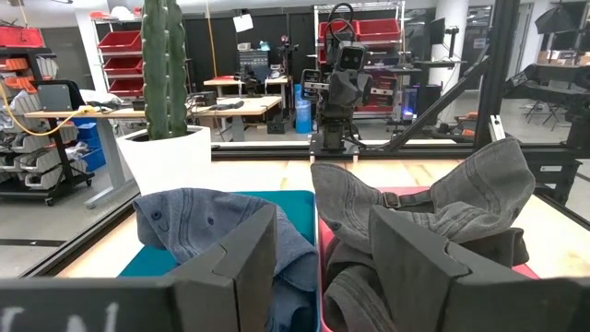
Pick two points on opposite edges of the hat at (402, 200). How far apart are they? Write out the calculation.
Physical span ≈ 17.6 cm
Edges: (318, 212), (534, 183)
Span in pixels = √((534 - 318)² + (212 - 183)²) = 218 px
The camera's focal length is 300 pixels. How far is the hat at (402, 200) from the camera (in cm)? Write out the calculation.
Distance = focal length · physical span / span in pixels = 300 · 17.6 / 218 = 24.2 cm
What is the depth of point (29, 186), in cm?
268.9
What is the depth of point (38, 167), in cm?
260.5
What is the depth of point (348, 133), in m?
0.793
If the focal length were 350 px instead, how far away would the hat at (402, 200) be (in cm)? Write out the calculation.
Distance = focal length · physical span / span in pixels = 350 · 17.6 / 218 = 28.3 cm
